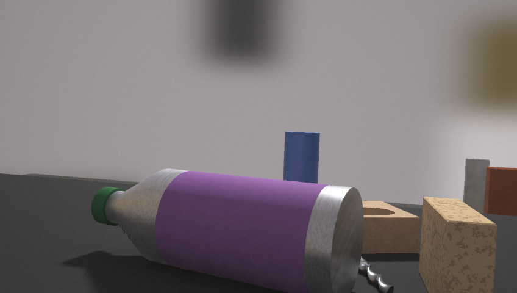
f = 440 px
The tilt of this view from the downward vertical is 87°.
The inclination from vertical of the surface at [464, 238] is 0°.
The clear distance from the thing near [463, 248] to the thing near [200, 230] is 0.042 metres.
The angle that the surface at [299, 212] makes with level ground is 52°.
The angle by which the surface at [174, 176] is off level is 21°.
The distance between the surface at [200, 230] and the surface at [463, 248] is 0.152 metres.
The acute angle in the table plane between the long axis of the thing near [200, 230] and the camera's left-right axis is 28°.
